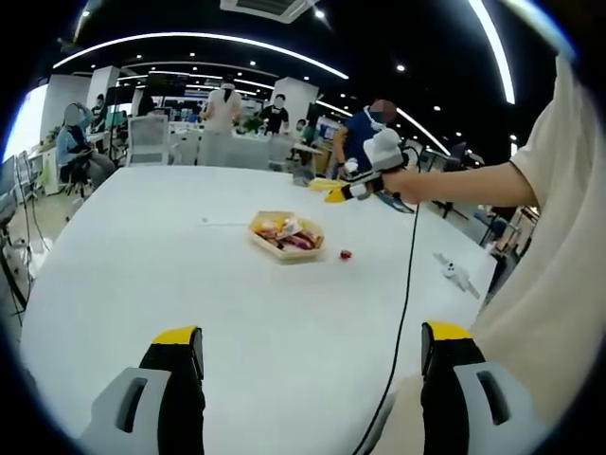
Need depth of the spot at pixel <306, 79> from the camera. about 178.8 inches
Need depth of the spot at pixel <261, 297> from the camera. about 13.5 inches
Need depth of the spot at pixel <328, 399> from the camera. about 8.1 inches
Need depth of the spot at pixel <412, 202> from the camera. about 13.8 inches
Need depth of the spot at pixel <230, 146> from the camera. about 41.8 inches
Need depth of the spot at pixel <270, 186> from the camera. about 35.2 inches
